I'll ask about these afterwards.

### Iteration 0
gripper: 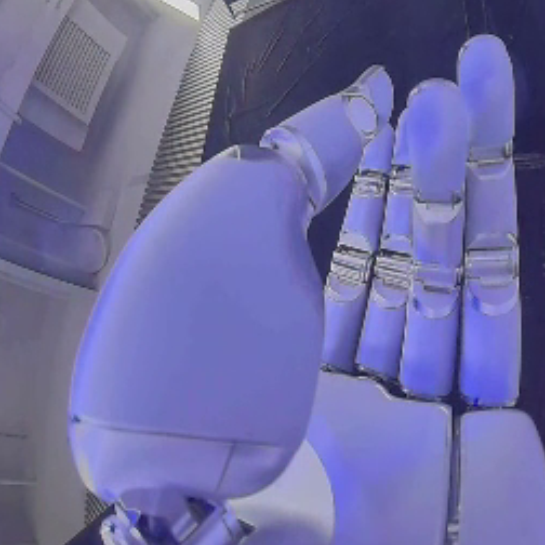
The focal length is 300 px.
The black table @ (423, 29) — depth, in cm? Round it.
64
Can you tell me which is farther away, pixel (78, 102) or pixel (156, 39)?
pixel (156, 39)
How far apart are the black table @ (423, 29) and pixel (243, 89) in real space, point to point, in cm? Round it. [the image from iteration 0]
67

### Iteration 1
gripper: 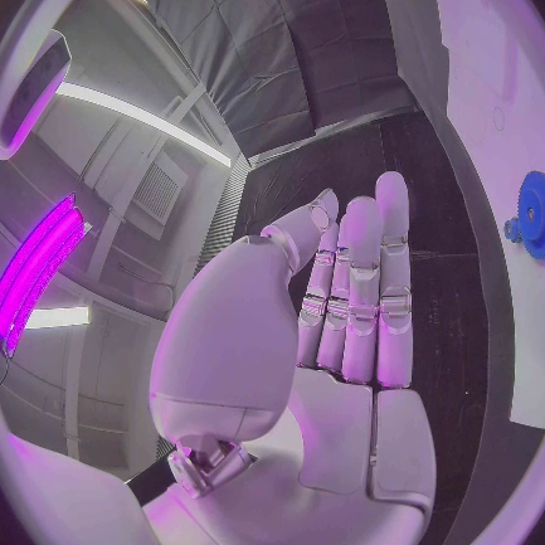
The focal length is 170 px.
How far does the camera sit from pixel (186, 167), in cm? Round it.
179
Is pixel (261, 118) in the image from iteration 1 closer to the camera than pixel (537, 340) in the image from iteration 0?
no
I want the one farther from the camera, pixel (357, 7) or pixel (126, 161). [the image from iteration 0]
pixel (126, 161)
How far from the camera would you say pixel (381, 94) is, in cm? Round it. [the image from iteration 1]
67
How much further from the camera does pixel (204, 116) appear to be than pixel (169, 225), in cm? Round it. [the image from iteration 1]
34
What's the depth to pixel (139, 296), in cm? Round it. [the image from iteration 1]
129
